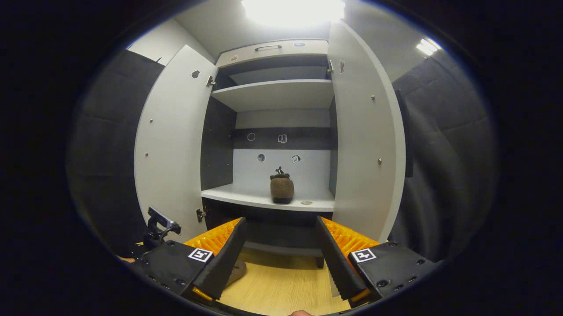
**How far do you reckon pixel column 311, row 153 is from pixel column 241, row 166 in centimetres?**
Somewhere around 36.8 cm.

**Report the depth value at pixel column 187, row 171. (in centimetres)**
I'd say 38.9 cm.

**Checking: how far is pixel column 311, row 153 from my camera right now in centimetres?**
Roughly 65.5 cm from the viewpoint.

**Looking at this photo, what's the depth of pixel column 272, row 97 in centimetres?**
Roughly 53.7 cm from the viewpoint.

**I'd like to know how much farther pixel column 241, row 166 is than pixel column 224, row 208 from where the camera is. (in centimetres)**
Close to 12.6 cm.

